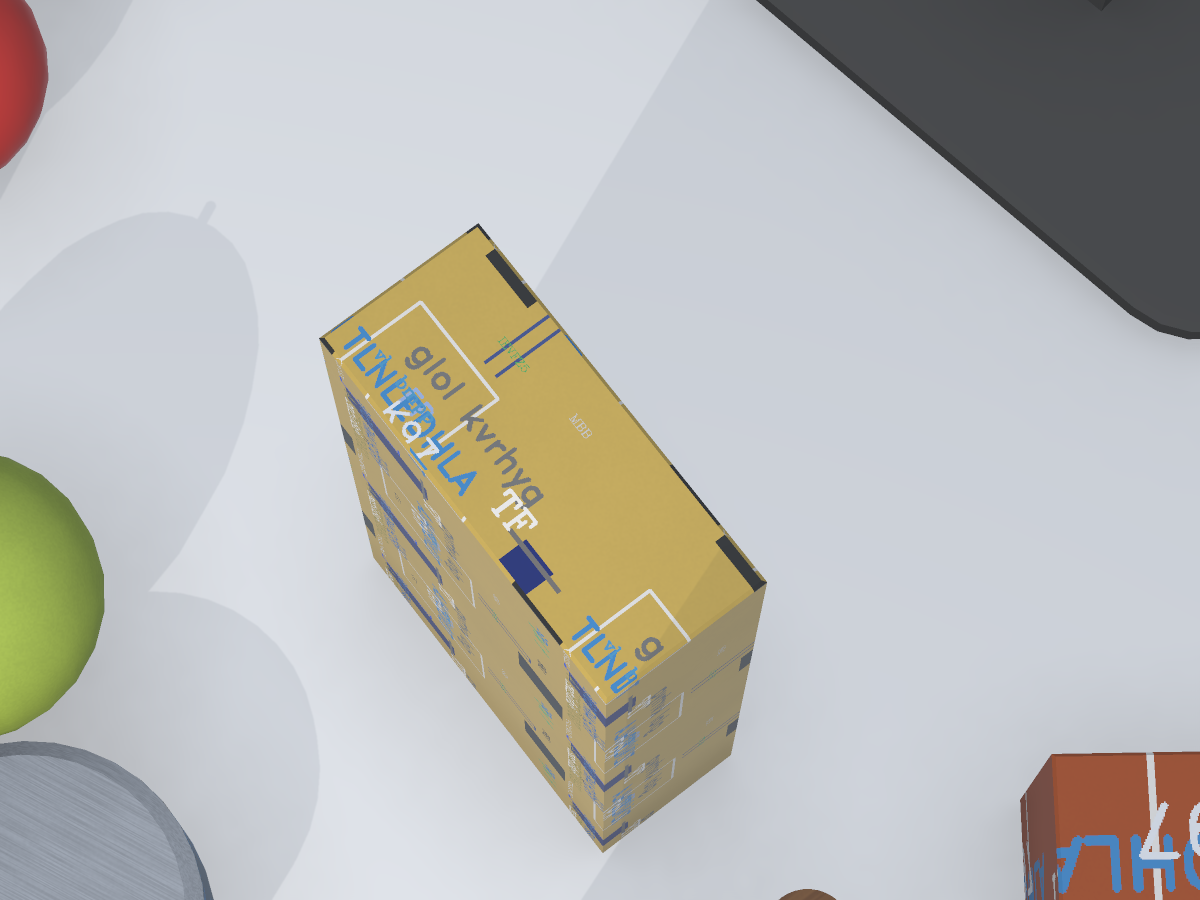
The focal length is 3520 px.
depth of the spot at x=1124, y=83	89.3 centimetres
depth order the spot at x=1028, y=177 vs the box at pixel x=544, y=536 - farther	the spot at x=1028, y=177
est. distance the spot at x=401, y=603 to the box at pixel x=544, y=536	18.9 centimetres
